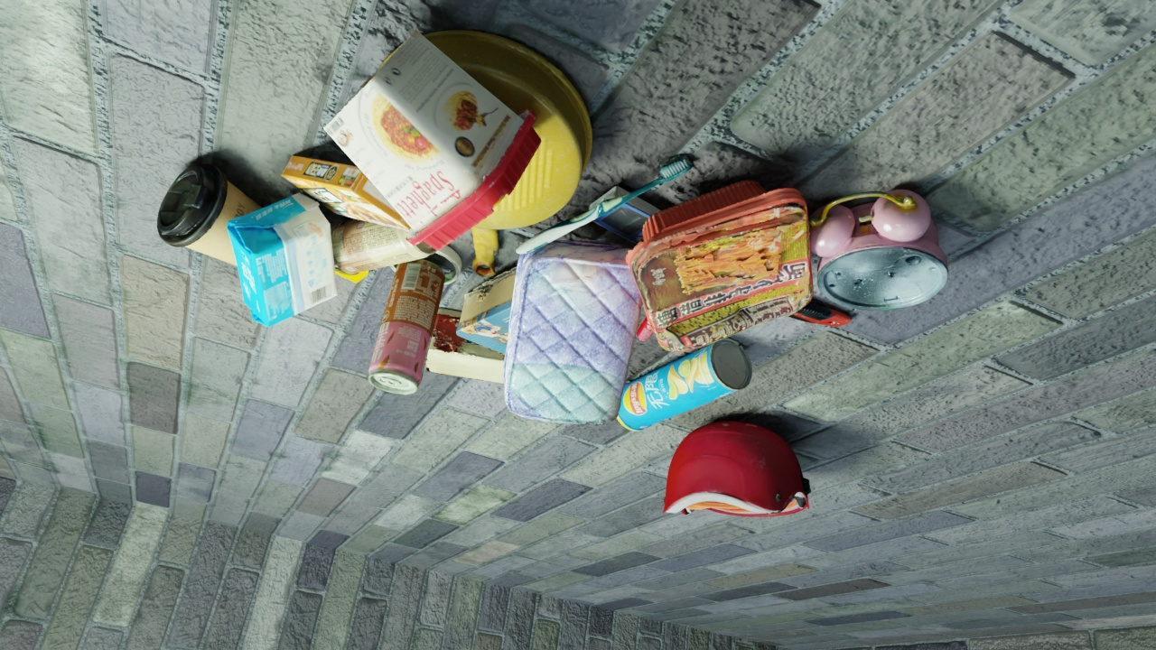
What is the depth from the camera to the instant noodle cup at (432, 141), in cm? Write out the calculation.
Opposite edges: (361, 86), (494, 206)
Physical size across the line of sight ≈ 13.5 cm
Size in pixels = √((494 - 361)² + (206 - 86)²) = 179 px
Focal length ≈ 830 px
Depth = focal length × physical size / size in pixels = 830 × 13.5 / 179 = 62.6 cm
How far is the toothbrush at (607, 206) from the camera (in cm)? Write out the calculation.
Opposite edges: (516, 253), (694, 156)
Physical size across the line of sight ≈ 19.0 cm
Size in pixels = √((694 - 516)² + (253 - 156)²) = 203 px
Depth = focal length × physical size / size in pixels = 830 × 19.0 / 203 = 77.7 cm
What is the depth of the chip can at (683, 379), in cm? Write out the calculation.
Opposite edges: (616, 416), (750, 361)
Physical size across the line of sight ≈ 19.3 cm
Size in pixels = √((750 - 616)² + (416 - 361)²) = 145 px
Depth = focal length × physical size / size in pixels = 830 × 19.3 / 145 = 110.5 cm
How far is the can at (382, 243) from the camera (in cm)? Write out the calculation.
Opposite edges: (339, 269), (433, 249)
Physical size across the line of sight ≈ 10.3 cm
Size in pixels = √((433 - 339)² + (269 - 249)²) = 96 px
Depth = focal length × physical size / size in pixels = 830 × 10.3 / 96 = 89.1 cm
